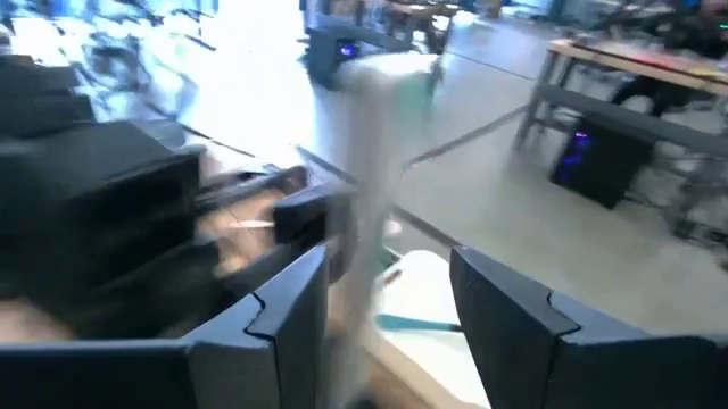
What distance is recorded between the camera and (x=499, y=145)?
3008mm

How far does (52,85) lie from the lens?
5.90 inches

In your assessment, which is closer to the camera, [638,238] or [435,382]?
[435,382]

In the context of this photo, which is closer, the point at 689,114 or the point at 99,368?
the point at 99,368

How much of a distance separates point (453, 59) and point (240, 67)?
2.726 m

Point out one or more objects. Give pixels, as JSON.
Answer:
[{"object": "blurred pale utensil", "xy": [366, 170]}]

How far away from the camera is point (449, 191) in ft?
7.847

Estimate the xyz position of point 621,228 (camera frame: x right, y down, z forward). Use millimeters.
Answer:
(1608, 168, 2278)

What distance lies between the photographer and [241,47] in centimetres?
419.1

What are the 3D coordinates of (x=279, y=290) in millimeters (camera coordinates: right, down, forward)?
(-17, 18, 76)

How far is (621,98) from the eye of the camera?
263.9 centimetres

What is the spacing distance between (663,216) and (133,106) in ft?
12.657

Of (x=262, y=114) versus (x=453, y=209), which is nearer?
(x=453, y=209)

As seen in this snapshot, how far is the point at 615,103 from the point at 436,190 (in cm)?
135.6

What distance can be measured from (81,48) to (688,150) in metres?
4.349

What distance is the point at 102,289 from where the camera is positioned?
13.8cm

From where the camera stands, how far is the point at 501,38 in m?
4.964

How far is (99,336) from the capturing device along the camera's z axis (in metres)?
0.137
